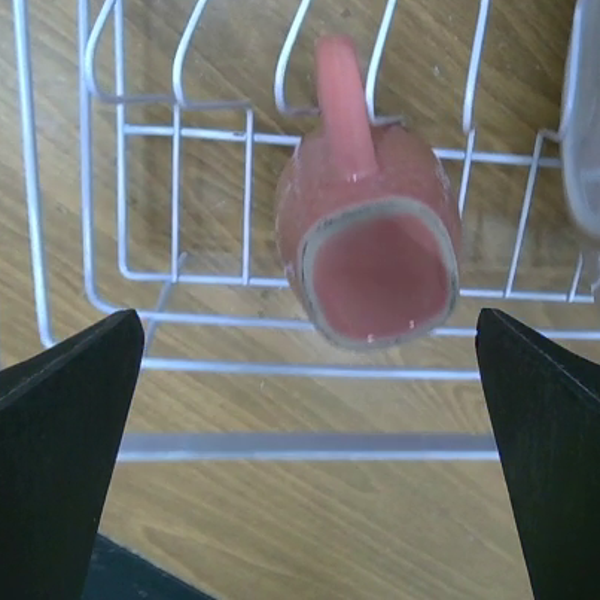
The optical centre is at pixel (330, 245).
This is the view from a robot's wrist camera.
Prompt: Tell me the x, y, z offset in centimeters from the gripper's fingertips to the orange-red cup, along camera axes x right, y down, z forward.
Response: (1.5, -2.0, 0.7)

